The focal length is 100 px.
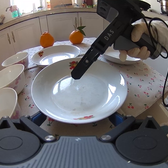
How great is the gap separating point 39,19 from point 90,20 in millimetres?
645

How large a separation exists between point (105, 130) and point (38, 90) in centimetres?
13.2

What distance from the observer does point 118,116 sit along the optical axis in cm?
10.5

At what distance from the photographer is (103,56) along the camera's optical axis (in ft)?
1.072

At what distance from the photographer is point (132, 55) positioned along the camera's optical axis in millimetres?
180

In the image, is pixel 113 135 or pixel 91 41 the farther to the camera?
pixel 91 41

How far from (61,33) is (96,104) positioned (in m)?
1.130

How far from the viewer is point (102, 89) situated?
0.609 ft

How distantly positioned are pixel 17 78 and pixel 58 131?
0.139 meters

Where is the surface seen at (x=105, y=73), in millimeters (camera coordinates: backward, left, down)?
(-206, -47, -23)

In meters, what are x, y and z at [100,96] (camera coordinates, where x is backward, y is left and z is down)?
(-0.175, -0.030, 0.022)

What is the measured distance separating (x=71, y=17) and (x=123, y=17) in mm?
1092

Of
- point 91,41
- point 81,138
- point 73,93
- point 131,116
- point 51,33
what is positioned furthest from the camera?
point 51,33

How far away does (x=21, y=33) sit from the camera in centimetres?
81.4

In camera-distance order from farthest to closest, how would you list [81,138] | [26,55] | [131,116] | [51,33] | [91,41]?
[51,33] > [91,41] > [26,55] > [131,116] > [81,138]

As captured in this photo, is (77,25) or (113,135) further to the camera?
(77,25)

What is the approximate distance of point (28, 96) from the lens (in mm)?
202

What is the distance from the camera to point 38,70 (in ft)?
0.974

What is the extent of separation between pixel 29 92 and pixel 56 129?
0.416 feet

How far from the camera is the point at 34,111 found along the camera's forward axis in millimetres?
169

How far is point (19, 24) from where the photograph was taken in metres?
0.739

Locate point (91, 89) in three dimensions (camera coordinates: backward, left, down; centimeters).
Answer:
(-18.6, -1.4, 1.2)

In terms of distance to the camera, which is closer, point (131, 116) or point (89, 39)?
point (131, 116)
